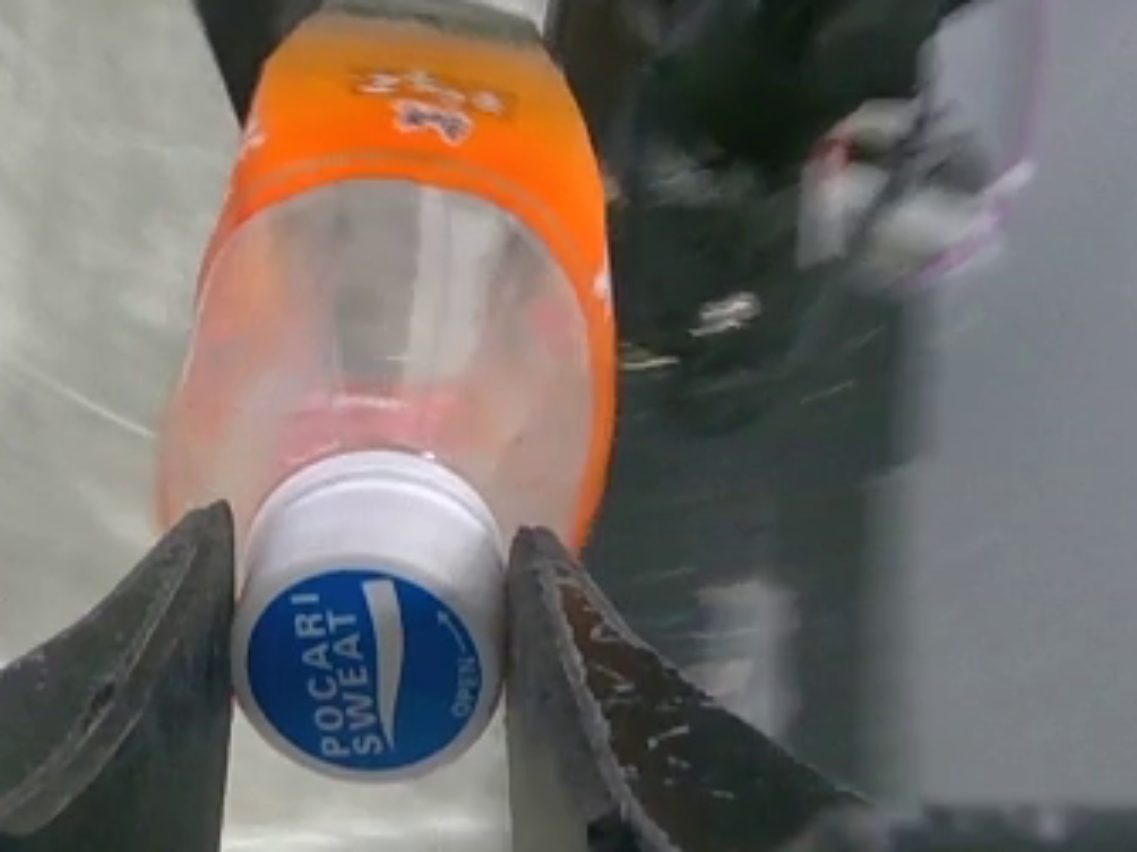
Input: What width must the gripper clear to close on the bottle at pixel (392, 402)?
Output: about 6.2 cm
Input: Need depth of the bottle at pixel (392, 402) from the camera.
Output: about 16.8 cm
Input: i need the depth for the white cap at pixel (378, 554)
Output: about 13.3 cm
